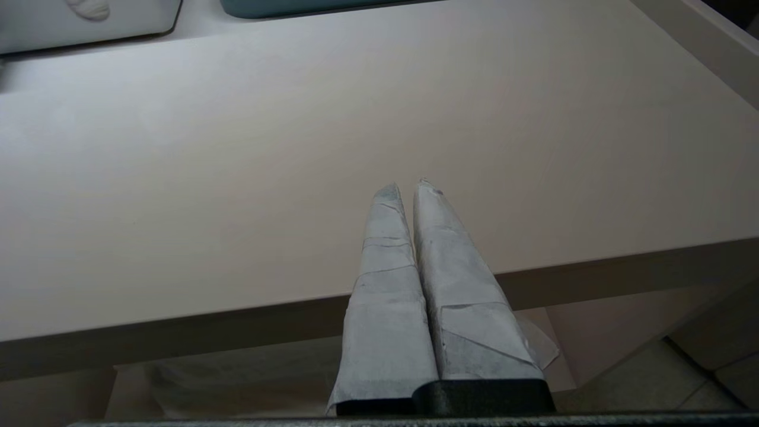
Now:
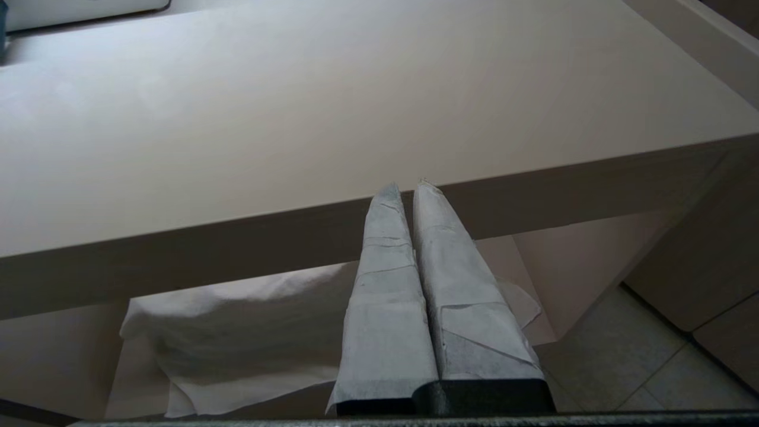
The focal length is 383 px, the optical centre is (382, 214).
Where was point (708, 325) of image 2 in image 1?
[733, 365]
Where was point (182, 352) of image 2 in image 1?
[179, 385]
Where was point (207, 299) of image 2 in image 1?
hidden
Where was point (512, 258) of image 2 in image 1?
hidden
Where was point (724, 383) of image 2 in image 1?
out of view
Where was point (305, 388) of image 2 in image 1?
out of view
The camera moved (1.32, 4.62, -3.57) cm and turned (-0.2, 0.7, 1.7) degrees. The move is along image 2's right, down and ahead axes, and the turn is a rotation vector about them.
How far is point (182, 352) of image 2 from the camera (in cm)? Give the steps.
Match in image 1: (179, 385)
Lens distortion: small
Corrected for the turn = (179, 385) rotated by (0.2, -0.7, -1.7) degrees = (178, 391)
Disparity in y = 391 - 352 = 39 px
Pixels from centre = 391 - 214 = 177 px
Depth = (focal length × move down - pixels from centre × move ahead) / disparity = (383 × 4.62 - 177 × (-3.57)) / 39 = (1769.46 - (-631.89)) / 39 = 2401.35 / 39 = 61.6 cm
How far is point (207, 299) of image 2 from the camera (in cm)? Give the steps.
Match in image 1: hidden, so can't triangulate
Depth ≈ 59.9 cm
